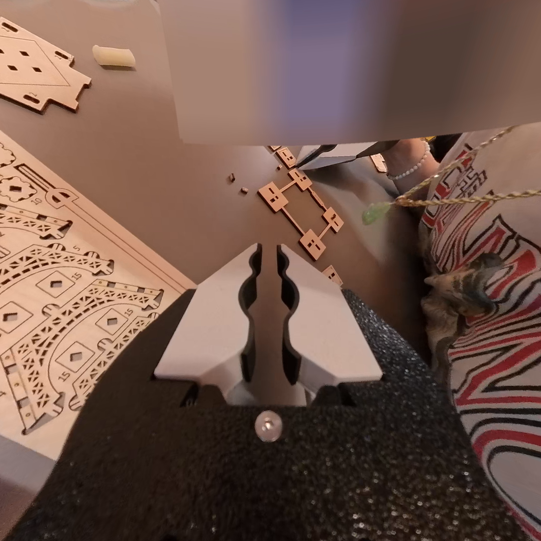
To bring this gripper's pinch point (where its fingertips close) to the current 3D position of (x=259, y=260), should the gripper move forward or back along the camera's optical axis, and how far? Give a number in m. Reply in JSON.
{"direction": "back", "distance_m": 0.024}

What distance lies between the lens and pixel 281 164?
24.6 cm

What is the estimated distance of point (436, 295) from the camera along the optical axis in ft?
0.950

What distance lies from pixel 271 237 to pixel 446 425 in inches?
6.43

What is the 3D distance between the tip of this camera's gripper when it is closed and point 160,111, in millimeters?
142

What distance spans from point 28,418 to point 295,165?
27.3 cm

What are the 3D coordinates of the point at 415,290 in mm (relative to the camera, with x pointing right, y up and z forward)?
(205, -29, 320)

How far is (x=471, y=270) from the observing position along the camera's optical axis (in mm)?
233

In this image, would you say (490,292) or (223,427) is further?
(490,292)

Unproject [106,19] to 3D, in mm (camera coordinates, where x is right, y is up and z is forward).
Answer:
(-130, 200, 181)

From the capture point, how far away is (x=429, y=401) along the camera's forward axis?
58mm

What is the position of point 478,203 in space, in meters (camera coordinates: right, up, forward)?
(0.224, 0.072, 0.245)

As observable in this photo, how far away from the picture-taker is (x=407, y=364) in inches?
2.65

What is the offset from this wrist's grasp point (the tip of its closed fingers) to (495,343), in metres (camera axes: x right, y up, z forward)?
(0.192, -0.077, 0.042)

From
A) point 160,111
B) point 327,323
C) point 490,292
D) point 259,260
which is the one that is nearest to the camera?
point 327,323

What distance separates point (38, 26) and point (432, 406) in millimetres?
284

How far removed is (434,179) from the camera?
0.329 m

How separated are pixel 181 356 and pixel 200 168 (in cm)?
15.8

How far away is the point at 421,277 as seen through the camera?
348 millimetres

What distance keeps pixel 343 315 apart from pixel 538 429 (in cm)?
17.7

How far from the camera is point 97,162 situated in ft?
0.450

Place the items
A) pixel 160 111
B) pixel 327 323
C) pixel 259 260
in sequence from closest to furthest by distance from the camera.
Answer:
pixel 327 323 → pixel 259 260 → pixel 160 111

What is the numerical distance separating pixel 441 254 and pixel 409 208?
0.176 meters

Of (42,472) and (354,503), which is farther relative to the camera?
(42,472)

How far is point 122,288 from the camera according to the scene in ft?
0.389

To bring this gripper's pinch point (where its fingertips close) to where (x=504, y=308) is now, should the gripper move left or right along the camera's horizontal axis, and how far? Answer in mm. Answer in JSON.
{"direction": "right", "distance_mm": 202}

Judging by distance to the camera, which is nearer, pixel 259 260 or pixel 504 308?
pixel 259 260
